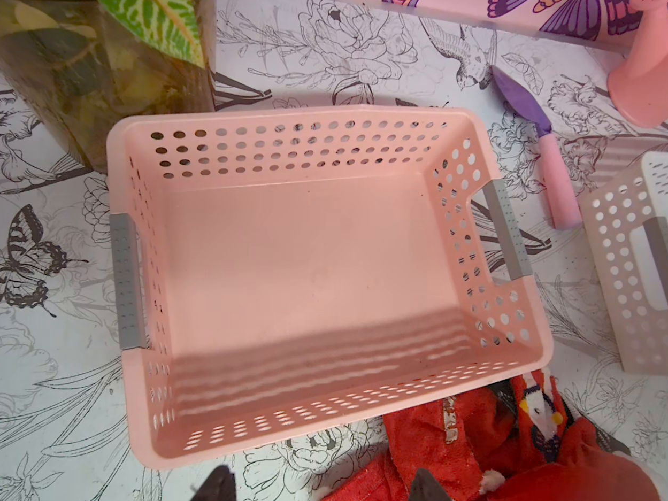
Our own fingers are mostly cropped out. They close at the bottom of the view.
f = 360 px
gripper advance to level with the pink basket at <314, 307>	21 centimeters
